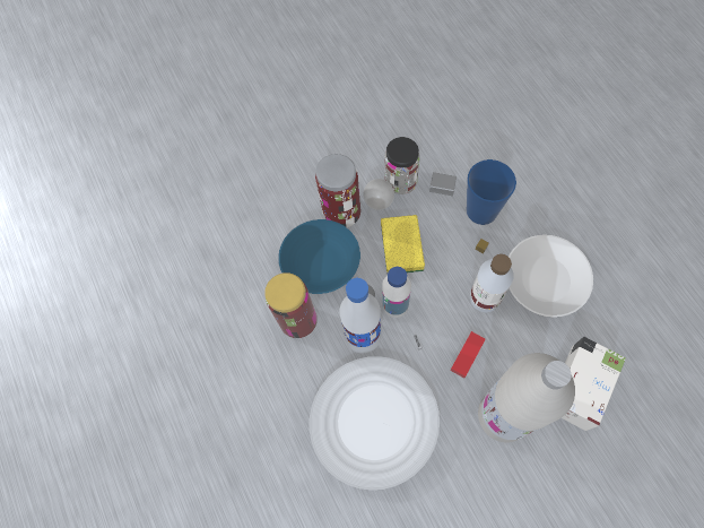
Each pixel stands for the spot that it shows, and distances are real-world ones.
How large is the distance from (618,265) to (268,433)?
0.677 m

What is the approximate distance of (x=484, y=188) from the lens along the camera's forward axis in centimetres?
103.9

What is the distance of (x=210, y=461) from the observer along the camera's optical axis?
91.0 centimetres

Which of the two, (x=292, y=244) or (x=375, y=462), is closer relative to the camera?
(x=375, y=462)

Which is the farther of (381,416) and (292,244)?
(292,244)

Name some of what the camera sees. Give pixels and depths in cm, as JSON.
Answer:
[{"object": "bottle", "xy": [492, 283], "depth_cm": 87.3}, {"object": "block", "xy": [443, 183], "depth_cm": 105.9}, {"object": "sponge", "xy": [402, 243], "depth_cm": 101.2}, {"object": "plate", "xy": [550, 276], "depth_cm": 99.4}]

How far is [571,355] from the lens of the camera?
0.911 meters

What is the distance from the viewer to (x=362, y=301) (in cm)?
77.0

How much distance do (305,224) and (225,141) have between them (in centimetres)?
26.0

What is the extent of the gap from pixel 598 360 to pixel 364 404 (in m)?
0.381

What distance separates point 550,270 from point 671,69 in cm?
56.7

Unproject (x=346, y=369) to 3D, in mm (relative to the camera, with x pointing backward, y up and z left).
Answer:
(-938, -172, 8)

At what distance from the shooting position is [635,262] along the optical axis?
999 mm

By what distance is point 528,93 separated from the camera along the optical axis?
45.62 inches

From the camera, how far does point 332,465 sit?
2.892 feet

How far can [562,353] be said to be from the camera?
3.092 feet

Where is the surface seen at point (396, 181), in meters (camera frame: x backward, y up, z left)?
(-1.035, 0.150, -0.081)

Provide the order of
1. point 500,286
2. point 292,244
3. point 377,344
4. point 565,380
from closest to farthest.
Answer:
1. point 565,380
2. point 500,286
3. point 377,344
4. point 292,244
